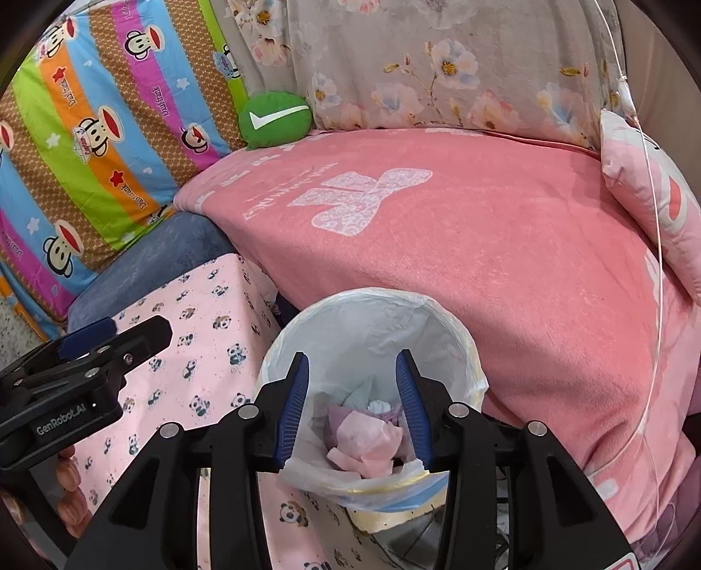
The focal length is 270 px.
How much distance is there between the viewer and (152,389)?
12.59 inches

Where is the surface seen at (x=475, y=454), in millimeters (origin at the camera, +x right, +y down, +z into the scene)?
(34, 44, 61)

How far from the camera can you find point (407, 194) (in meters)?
0.464

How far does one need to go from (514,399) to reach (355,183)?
1.619ft

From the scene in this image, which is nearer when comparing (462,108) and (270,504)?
(270,504)

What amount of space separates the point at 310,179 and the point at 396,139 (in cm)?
32.0

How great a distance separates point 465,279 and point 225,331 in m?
0.341

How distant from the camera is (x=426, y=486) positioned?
0.200 m

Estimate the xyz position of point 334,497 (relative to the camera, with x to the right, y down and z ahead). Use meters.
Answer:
(-0.016, 0.181, 0.195)

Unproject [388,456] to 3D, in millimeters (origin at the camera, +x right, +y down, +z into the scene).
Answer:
(49, 217, 318)

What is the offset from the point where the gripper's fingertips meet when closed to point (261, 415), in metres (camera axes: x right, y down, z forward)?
(-0.029, 0.000, -0.055)

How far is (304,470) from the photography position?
0.207 metres

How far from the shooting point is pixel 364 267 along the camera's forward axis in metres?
0.366

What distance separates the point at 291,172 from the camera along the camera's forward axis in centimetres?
70.3

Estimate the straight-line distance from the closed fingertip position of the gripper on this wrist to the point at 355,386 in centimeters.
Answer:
35.2

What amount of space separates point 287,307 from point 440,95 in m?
0.800

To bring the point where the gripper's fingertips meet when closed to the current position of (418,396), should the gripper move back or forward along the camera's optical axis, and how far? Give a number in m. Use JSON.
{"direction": "back", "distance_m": 0.038}

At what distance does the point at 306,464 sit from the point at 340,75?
3.769 ft

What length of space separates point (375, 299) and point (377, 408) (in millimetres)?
203

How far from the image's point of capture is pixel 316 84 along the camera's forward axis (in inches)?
34.24

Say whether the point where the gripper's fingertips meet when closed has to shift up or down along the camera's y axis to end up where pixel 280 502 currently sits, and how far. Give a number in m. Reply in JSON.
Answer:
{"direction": "down", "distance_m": 0.161}

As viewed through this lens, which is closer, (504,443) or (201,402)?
(504,443)

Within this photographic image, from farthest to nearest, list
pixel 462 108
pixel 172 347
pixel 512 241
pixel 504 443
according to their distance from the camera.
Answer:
pixel 462 108 > pixel 172 347 > pixel 512 241 > pixel 504 443

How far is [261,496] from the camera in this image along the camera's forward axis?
20.2 cm

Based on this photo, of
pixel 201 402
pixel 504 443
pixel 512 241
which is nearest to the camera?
pixel 504 443

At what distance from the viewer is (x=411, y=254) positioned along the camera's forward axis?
13.74 inches
